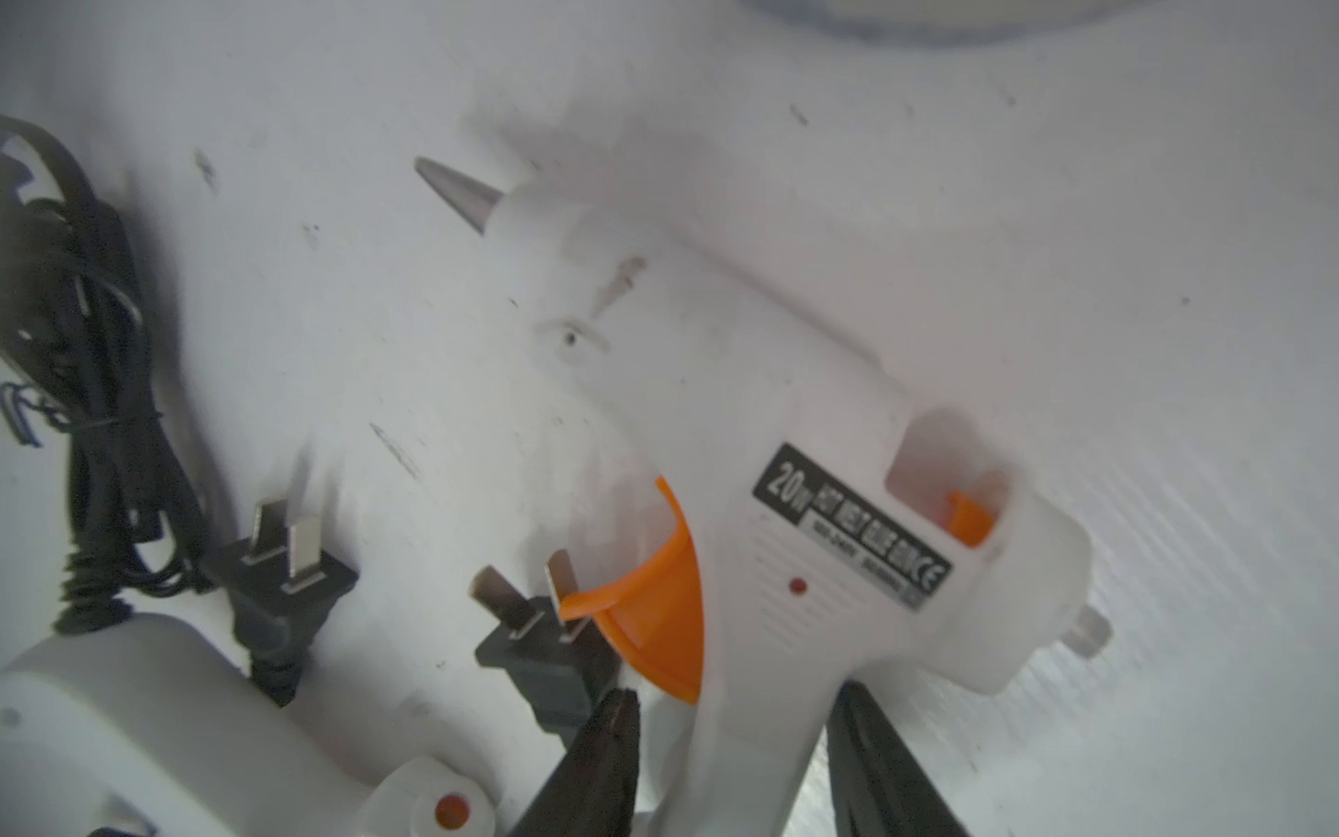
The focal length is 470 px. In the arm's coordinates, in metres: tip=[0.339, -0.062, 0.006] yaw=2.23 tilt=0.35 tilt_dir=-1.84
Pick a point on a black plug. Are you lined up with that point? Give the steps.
Black plug: pixel (539, 653)
Where the gripper would land: (706, 679)
Error right in the picture ≈ -0.032 m
Error up in the picture ≈ 0.007 m
Picture right, in the arm's axes = (cos(yaw), sin(yaw)) = (cos(2.23), sin(2.23)) = (-0.612, 0.790)
Picture up, in the arm's axes = (-sin(yaw), cos(yaw)) = (-0.790, -0.612)
Move = error right × picture right + error up × picture up = -0.032 × (-0.612, 0.790) + 0.007 × (-0.790, -0.612) = (0.014, -0.030) m
Target = tip + move = (0.339, -0.062) + (0.014, -0.030) = (0.353, -0.092) m
Length of the move = √(0.014² + (-0.030)²) = 0.033 m
Lined up (within 0.02 m)? 0.033 ≥ 0.02, so no
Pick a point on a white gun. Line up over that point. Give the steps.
White gun: pixel (761, 448)
Where the gripper would land: (706, 679)
Error right in the picture ≈ 0.010 m
Error up in the picture ≈ 0.053 m
Picture right, in the arm's axes = (cos(yaw), sin(yaw)) = (cos(2.23), sin(2.23)) = (-0.612, 0.790)
Picture up, in the arm's axes = (-sin(yaw), cos(yaw)) = (-0.790, -0.612)
Move = error right × picture right + error up × picture up = 0.010 × (-0.612, 0.790) + 0.053 × (-0.790, -0.612) = (-0.048, -0.025) m
Target = tip + move = (0.339, -0.062) + (-0.048, -0.025) = (0.291, -0.087) m
Length of the move = √((-0.048)² + (-0.025)²) = 0.054 m
Already lined up (within 0.02 m)? 0.054 ≥ 0.02, so no
